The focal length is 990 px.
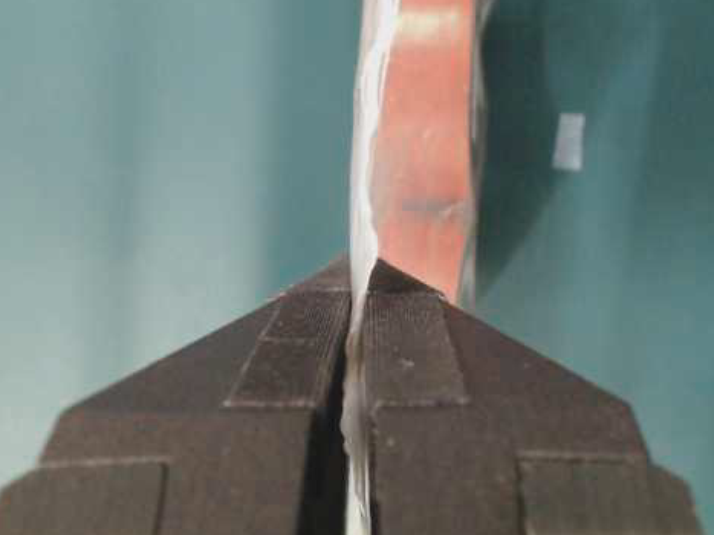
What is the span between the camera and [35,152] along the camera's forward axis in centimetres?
34.2

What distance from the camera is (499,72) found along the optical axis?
32.5 centimetres

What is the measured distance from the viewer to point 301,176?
1.110 feet

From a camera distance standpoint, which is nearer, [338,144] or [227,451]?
[227,451]

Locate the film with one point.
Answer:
(364, 175)

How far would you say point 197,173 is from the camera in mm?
340

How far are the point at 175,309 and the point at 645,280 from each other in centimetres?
16.5

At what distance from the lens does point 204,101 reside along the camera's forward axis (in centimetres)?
33.3

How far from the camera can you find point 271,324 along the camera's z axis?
0.385 ft

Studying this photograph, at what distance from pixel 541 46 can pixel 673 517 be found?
0.263m

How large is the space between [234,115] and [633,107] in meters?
0.132

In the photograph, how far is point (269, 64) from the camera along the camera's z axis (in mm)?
329

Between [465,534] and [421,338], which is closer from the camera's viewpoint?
[465,534]

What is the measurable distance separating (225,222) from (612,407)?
26.7 cm

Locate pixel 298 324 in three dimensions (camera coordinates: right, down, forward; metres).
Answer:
(-0.007, 0.007, 0.117)

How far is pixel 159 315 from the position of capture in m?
0.355

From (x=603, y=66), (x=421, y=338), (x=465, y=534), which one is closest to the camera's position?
(x=465, y=534)

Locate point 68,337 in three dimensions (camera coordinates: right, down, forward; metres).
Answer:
(-0.104, 0.025, 0.360)
